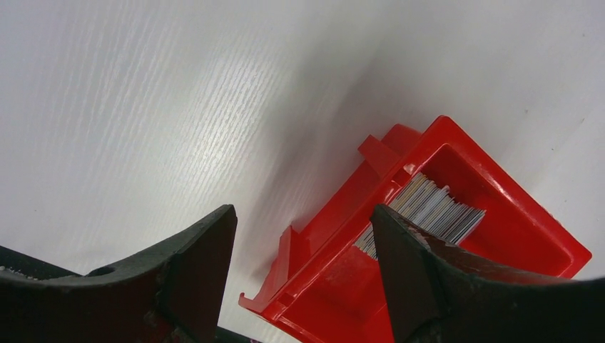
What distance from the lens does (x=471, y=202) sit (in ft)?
0.58

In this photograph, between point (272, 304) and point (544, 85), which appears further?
point (544, 85)

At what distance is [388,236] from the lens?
11.8cm

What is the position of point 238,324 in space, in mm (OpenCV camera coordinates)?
(-59, 129, 262)

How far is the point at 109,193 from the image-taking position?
22.5 centimetres

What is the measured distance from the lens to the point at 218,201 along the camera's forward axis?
229mm

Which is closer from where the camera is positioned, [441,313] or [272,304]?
[441,313]

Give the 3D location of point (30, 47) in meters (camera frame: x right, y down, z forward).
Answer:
(-0.177, -0.080, 0.195)

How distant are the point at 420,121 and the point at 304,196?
3.91 inches

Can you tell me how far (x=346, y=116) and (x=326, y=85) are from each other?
25 mm

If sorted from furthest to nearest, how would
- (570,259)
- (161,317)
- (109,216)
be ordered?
(109,216) > (570,259) > (161,317)

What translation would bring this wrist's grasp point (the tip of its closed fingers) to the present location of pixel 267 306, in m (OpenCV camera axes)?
(-0.020, 0.056, 0.022)

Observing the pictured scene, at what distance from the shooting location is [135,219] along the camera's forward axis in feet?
0.76

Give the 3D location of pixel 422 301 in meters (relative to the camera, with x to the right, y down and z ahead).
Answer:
(0.032, 0.036, 0.085)

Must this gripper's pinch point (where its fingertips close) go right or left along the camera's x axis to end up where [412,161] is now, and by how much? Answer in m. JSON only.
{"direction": "right", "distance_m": 0.053}

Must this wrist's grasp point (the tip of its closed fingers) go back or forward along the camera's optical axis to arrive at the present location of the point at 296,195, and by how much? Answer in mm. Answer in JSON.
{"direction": "forward", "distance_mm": 81}

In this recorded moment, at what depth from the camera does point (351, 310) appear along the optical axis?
262mm

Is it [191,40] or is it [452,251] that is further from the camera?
[191,40]

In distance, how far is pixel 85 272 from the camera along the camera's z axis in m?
0.24

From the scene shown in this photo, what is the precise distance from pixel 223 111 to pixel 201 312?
5.66 inches

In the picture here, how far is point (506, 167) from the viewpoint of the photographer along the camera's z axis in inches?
9.04

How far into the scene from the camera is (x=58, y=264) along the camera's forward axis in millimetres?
240

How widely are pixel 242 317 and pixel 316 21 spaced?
23.6 cm

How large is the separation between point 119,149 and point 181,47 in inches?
3.32

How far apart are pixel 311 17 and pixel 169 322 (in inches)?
7.30

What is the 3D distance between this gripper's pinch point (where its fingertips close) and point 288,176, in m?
0.08

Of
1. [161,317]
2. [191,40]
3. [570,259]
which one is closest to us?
[161,317]
